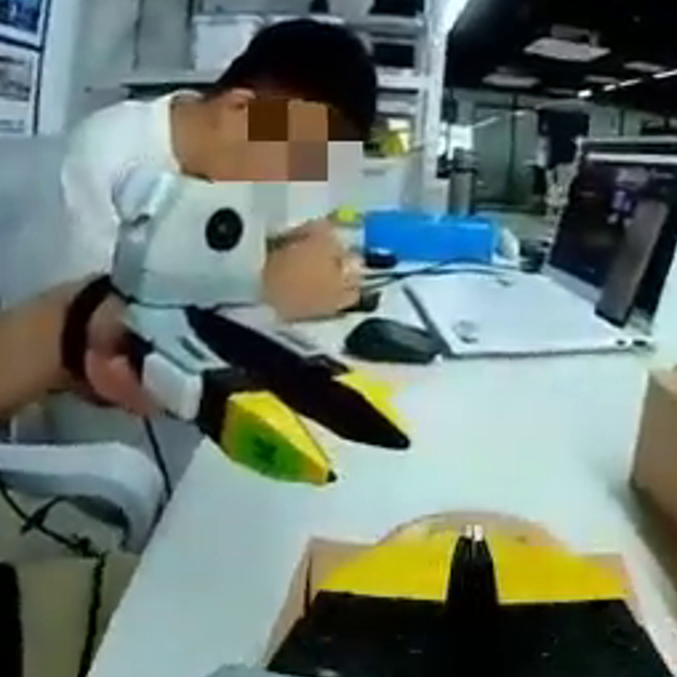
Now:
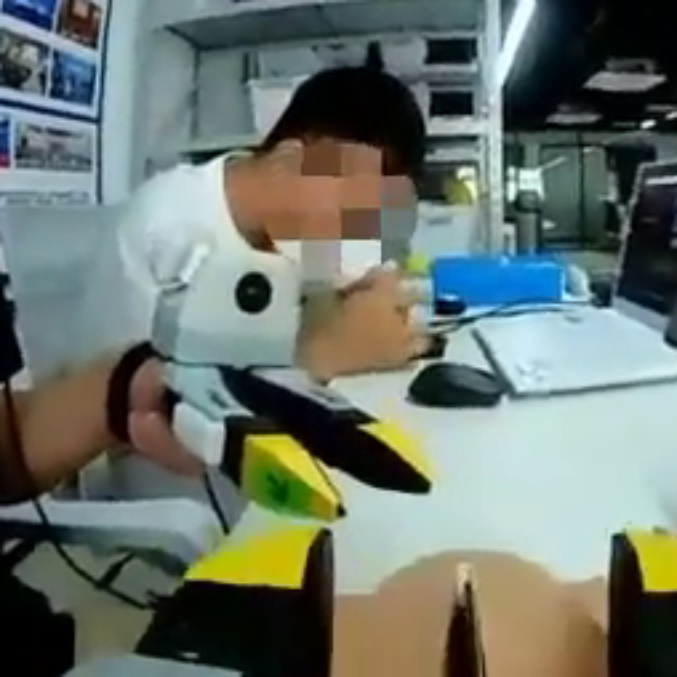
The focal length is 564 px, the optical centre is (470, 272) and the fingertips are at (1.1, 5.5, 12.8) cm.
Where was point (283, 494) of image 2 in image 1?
[270, 456]
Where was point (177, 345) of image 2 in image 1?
[142, 284]
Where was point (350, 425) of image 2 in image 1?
[328, 376]
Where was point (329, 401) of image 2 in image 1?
[303, 348]
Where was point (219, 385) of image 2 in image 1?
[190, 332]
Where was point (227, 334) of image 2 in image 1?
[195, 272]
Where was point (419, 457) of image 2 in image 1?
[395, 414]
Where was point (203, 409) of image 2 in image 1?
[177, 360]
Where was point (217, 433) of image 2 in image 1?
[194, 387]
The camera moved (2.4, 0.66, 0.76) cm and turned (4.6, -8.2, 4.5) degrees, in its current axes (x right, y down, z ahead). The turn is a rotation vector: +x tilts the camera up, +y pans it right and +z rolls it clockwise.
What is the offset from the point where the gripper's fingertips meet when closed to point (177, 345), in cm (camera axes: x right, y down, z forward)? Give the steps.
Same point in image 1: (142, 284)
Lens distortion: too large to triangulate
Depth by eye ≈ 26.1 cm
Right of the camera ≈ -15.2 cm
Down from the camera ≈ 3.8 cm
Offset = (right, down, depth) − fingertips = (-15.2, 3.8, 26.1) − (1.1, 5.5, 12.8) = (-16.3, -1.7, 13.3) cm
Between the fingers? no
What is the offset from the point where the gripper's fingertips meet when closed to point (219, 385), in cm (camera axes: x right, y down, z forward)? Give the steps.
Same point in image 1: (190, 332)
Lens distortion: too large to triangulate
Depth by eye ≈ 26.0 cm
Right of the camera ≈ -12.7 cm
Down from the camera ≈ 5.7 cm
Offset = (right, down, depth) − fingertips = (-12.7, 5.7, 26.0) − (1.1, 5.5, 12.8) = (-13.8, 0.2, 13.2) cm
Between the fingers? no
